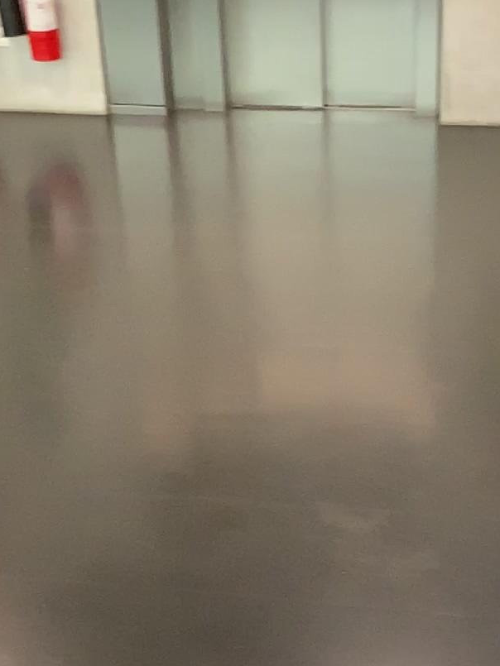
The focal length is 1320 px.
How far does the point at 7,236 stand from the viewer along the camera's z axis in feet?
15.6

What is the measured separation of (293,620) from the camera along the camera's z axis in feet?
8.45

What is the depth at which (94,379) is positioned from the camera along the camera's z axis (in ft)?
11.9

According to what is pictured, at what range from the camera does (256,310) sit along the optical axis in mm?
4024

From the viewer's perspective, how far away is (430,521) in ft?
9.43

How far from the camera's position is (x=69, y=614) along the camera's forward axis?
263cm

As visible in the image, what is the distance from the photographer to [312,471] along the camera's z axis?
122 inches
